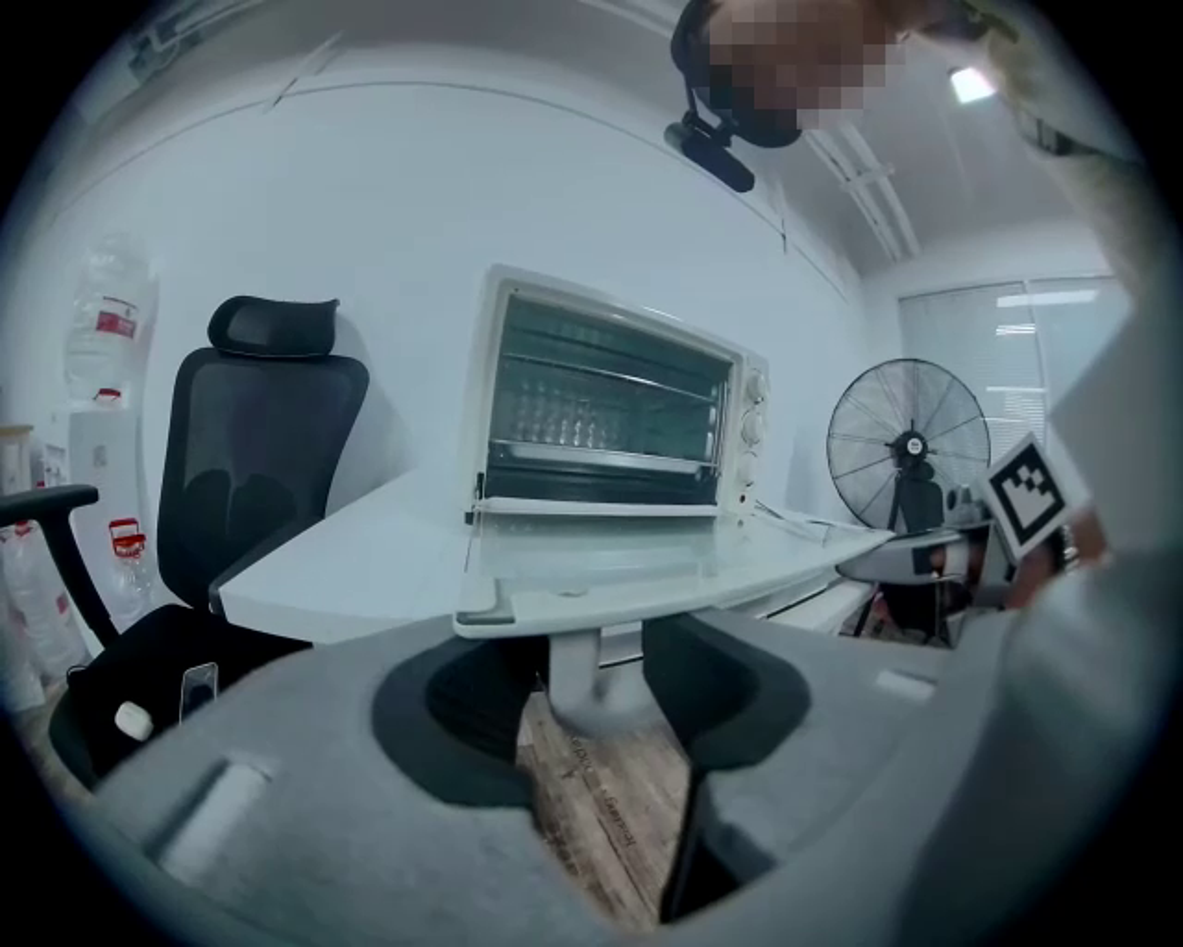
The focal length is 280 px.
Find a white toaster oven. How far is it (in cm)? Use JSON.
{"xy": [601, 405], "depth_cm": 33.6}
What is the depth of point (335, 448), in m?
0.454
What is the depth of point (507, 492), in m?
0.281
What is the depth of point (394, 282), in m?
0.554
